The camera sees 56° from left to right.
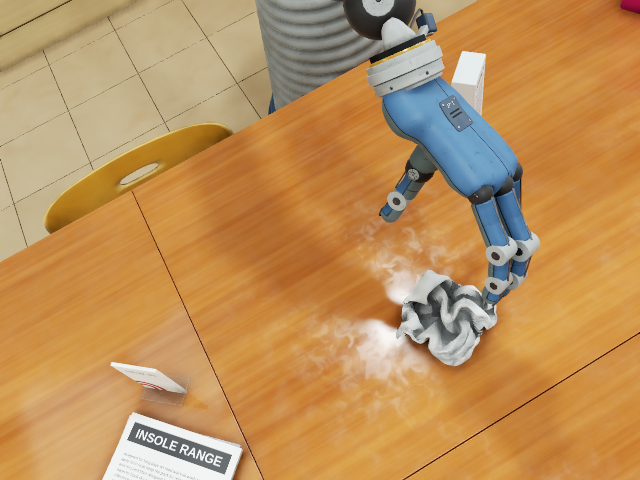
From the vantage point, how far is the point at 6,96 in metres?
2.695

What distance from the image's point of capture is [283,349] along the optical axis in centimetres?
106.2

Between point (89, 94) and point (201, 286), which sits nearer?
point (201, 286)

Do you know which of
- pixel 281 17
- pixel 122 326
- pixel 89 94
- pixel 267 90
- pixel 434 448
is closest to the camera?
pixel 434 448

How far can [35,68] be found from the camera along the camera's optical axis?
9.021ft

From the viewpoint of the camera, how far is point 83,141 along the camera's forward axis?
8.118 feet

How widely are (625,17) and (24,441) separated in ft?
4.712

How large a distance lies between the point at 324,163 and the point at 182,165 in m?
0.312

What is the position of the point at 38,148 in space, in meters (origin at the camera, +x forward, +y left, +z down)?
(2.503, 1.159, -0.377)

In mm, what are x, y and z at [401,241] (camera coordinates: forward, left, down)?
(1121, -150, 3)

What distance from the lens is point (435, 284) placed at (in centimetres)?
100.9

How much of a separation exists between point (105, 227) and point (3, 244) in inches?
50.15

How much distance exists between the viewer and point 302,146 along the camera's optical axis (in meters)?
1.269

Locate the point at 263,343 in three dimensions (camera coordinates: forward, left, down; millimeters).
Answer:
(1075, 100, 183)

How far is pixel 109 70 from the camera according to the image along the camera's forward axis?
8.697 feet

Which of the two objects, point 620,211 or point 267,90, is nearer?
point 620,211

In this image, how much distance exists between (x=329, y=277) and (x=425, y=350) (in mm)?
219

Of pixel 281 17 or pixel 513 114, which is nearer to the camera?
pixel 513 114

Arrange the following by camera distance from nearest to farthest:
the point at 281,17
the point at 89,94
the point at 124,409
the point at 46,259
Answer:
the point at 124,409 < the point at 46,259 < the point at 281,17 < the point at 89,94

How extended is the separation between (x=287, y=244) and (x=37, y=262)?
0.529m

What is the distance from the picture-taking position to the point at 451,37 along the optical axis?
1338 mm

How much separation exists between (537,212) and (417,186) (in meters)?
0.399

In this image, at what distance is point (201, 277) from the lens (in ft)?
3.815
